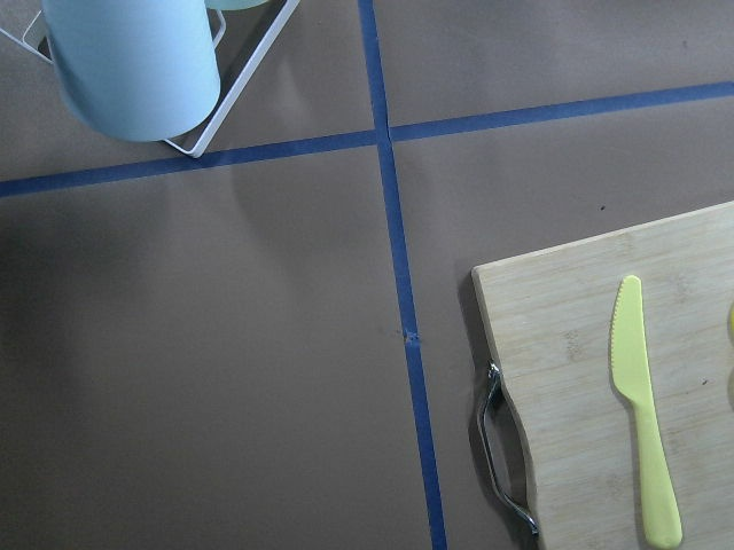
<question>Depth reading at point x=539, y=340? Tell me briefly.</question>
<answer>It's 0.333 m away.</answer>
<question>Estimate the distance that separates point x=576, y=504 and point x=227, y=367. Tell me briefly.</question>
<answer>Somewhere around 0.237 m.</answer>
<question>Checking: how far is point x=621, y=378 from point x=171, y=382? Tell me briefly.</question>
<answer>Somewhere around 0.284 m.</answer>
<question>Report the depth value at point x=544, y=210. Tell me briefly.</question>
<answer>Roughly 0.346 m from the viewpoint.</answer>
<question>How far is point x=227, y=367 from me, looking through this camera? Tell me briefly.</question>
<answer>Around 0.342 m.</answer>
